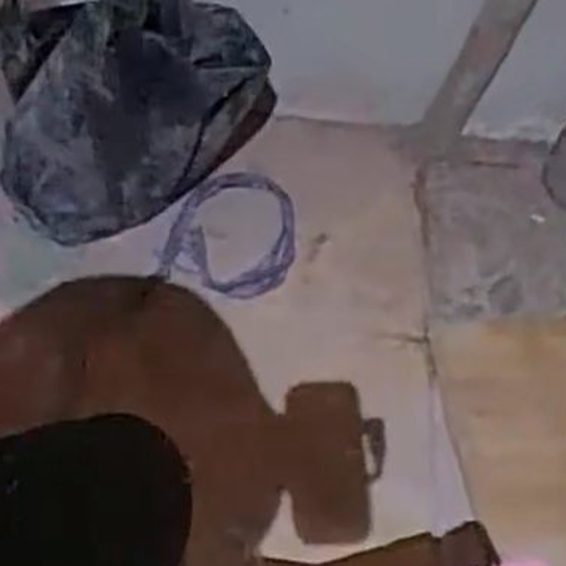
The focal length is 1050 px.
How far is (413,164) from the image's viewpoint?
1.397 meters

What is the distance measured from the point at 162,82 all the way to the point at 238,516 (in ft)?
1.526

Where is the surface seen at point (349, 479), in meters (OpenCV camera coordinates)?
(0.069, 0.209, 1.169)

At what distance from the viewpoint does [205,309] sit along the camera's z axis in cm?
124.6

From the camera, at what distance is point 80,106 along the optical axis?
1131mm

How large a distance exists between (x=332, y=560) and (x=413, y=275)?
1.220 feet

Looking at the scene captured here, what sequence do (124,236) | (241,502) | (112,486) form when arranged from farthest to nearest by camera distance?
(124,236) > (241,502) > (112,486)

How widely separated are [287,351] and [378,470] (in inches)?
6.54

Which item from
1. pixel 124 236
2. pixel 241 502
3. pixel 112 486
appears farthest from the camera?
pixel 124 236

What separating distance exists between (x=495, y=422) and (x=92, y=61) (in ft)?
1.938

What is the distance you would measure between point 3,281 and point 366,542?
50.5 centimetres

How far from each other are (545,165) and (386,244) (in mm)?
243

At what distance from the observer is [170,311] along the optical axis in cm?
124.1

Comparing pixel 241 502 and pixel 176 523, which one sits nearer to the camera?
pixel 176 523

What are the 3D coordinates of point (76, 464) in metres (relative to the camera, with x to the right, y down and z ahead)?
(-0.129, 0.112, 0.653)

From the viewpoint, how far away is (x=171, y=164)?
47.70 inches

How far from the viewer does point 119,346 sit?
3.988ft

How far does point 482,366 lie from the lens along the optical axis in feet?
4.119

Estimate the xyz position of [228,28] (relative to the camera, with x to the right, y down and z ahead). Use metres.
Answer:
(-0.061, -0.280, 1.149)

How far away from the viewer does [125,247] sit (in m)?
1.263

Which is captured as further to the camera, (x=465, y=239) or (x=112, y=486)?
(x=465, y=239)

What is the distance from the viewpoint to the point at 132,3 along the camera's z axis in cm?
107.7

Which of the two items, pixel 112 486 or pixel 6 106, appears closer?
pixel 112 486
